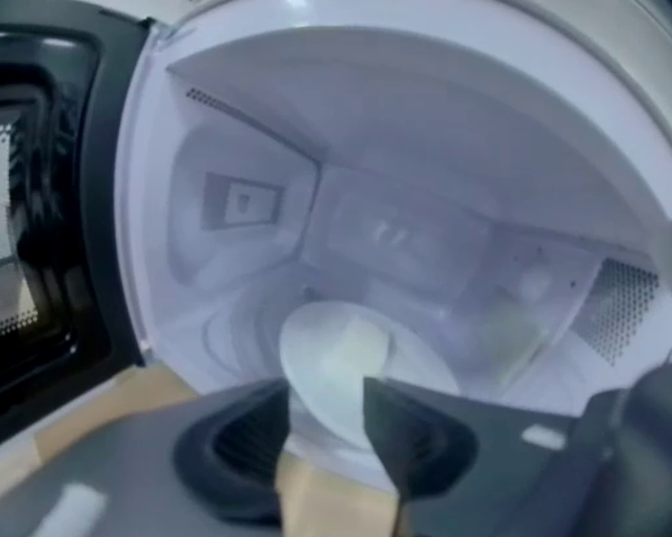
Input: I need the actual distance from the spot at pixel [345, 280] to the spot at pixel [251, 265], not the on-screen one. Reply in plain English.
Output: Roughly 152 millimetres in a straight line.
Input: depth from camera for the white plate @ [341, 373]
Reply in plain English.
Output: I'd estimate 117 millimetres.
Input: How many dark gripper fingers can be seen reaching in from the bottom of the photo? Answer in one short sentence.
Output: There are two gripper fingers.
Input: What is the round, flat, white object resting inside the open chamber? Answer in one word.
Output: Plate
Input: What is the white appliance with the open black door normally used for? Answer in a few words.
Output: Heating food
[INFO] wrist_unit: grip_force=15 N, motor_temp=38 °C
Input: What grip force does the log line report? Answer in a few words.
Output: 15 N
